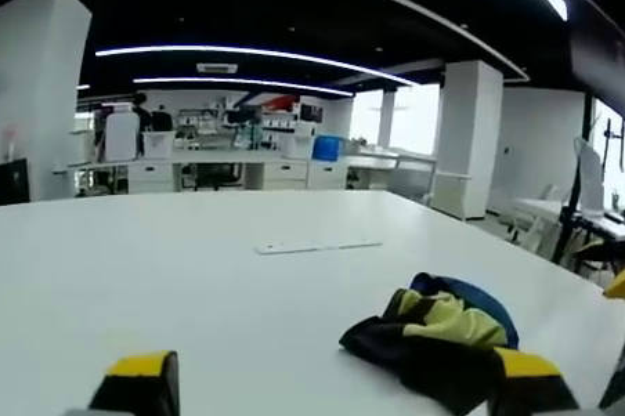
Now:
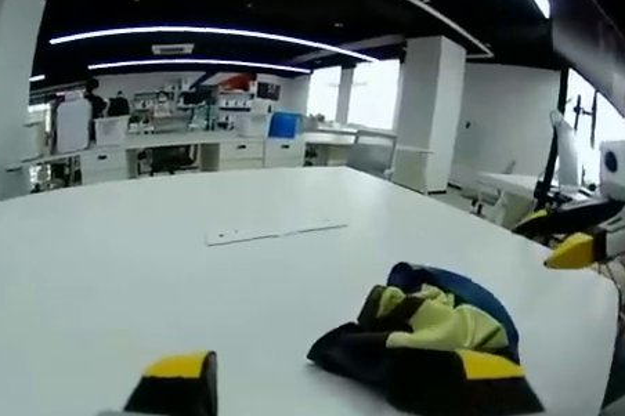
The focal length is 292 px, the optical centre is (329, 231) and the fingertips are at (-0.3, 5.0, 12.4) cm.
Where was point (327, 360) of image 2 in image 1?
[357, 345]
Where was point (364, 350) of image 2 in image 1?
[385, 338]
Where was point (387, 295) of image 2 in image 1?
[407, 296]
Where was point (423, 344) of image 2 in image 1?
[432, 334]
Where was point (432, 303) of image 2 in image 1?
[442, 303]
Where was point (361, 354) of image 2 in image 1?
[383, 341]
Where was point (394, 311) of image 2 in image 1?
[412, 309]
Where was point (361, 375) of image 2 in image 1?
[381, 357]
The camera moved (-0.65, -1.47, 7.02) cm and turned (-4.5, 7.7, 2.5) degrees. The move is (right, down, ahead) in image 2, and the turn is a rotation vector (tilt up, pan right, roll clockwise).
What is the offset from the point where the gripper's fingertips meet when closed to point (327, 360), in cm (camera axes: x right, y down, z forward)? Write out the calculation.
Match in image 1: (357, 345)
Lens distortion: small
Corrected for the turn = (357, 345) rotated by (4.5, -7.7, -2.5) degrees = (322, 318)
Parallax in y = 318 - 360 = -42 px
Pixels from centre = 318 - 231 = 87 px
Depth = (focal length * move down - pixels from centre * move ahead) / parallax = (292 * (-1.47) - 87 * 7.02) / (-42) = (-429.24 - 610.74) / (-42) = -1039.98 / (-42) = 24.8 cm
Right of the camera ≈ -0.2 cm
Down from the camera ≈ 11.8 cm
From the fingertips = (right, down, depth) - fingertips = (-0.2, 11.8, 24.8) - (-0.3, 5.0, 12.4) = (0.1, 6.8, 12.4) cm
Between the fingers? no
